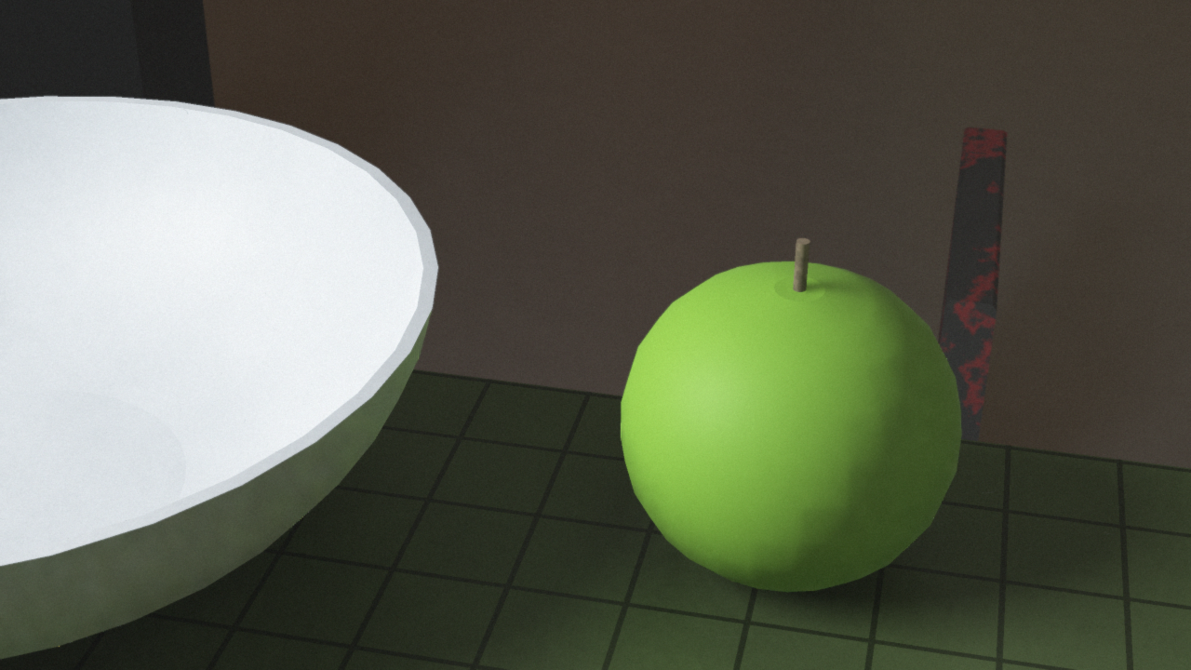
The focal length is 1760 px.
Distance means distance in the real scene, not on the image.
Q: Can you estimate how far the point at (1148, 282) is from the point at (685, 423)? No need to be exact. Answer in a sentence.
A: Taking depth into account, the point at (685, 423) and the point at (1148, 282) are 6 ft apart.
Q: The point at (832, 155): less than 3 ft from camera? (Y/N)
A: N
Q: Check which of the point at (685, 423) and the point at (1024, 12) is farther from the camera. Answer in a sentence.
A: Depth comparison of the point at (685, 423) and the point at (1024, 12): the farther is the point at (1024, 12).
